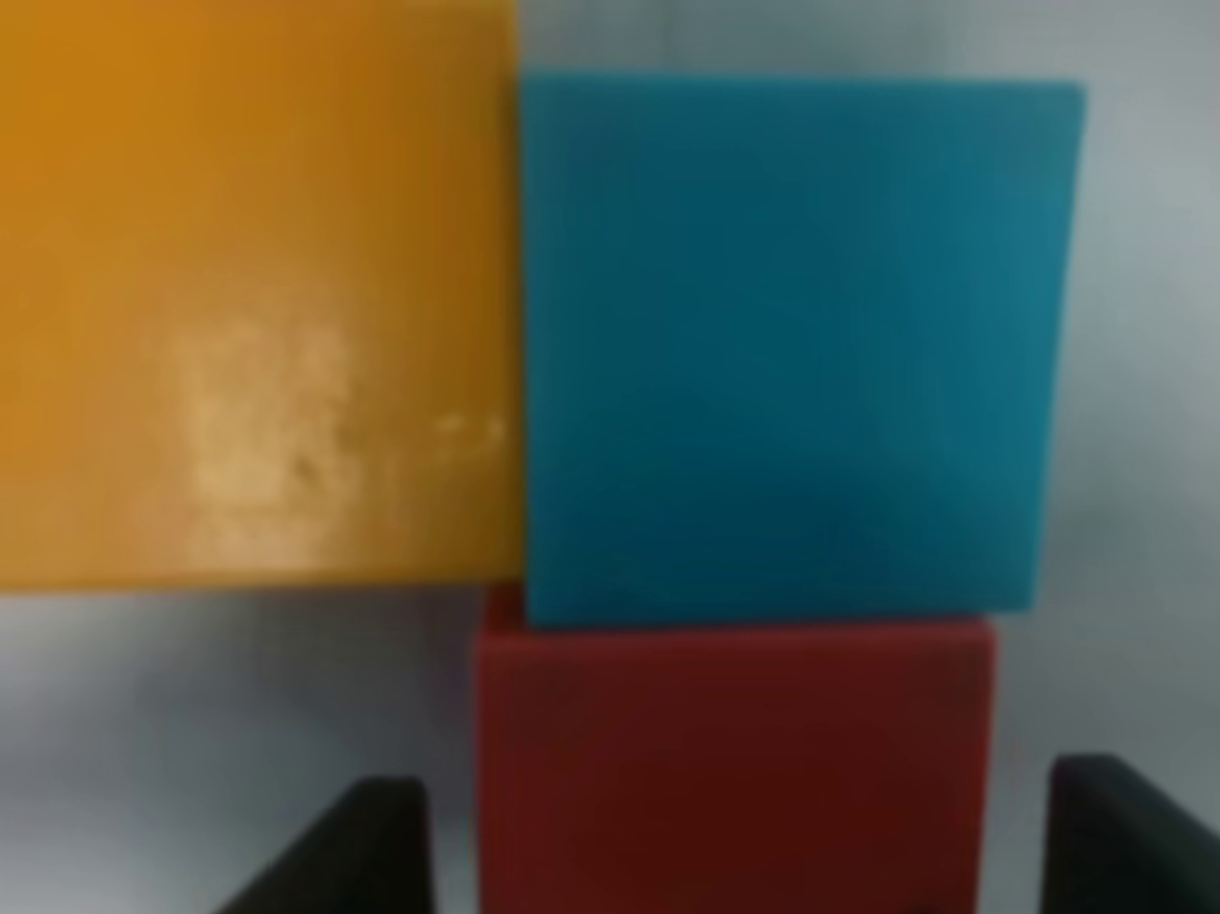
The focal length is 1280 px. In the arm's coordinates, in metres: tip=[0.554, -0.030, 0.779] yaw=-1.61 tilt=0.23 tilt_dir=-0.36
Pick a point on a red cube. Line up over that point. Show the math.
Red cube: pixel (727, 809)
Where the gripper would land: (705, 826)
Gap right in the image: about 0.000 m
Gap up in the image: about 0.009 m
Image right, in the arm's axes = (cos(yaw), sin(yaw)) = (cos(-1.61), sin(-1.61)) = (-0.039, -0.999)
Image up, in the arm's axes = (-sin(yaw), cos(yaw)) = (0.999, -0.039)
Move = gap right * image right + gap up * image up = 0.000 * (-0.039, -0.999) + 0.009 * (0.999, -0.039) = (0.009, 0.000) m
Goal = tip + move = (0.554, -0.030) + (0.009, 0.000) = (0.563, -0.030) m
Length of the move = sqrt(0.009^2 + 0.000^2) = 0.009 m
Lined up to begin with (within 0.02 m)? 0.009 < 0.02, so yes
